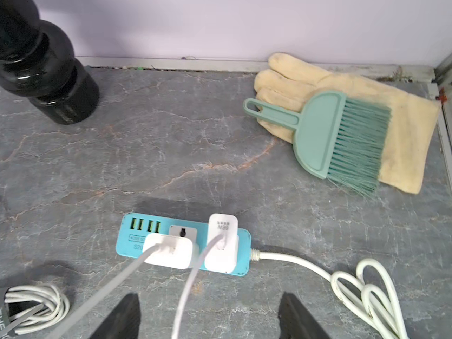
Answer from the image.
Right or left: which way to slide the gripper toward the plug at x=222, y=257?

Right.

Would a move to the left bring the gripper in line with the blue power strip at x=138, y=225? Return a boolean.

True

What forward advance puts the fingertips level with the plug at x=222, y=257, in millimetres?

~103 mm.

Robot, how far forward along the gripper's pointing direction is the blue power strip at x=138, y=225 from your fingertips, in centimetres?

~17.0 cm.

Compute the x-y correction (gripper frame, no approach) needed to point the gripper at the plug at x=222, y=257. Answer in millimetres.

Right: 15 mm, down: 72 mm.

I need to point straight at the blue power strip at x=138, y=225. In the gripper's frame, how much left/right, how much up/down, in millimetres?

Left: 83 mm, down: 90 mm.

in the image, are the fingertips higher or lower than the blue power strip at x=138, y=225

Lower.

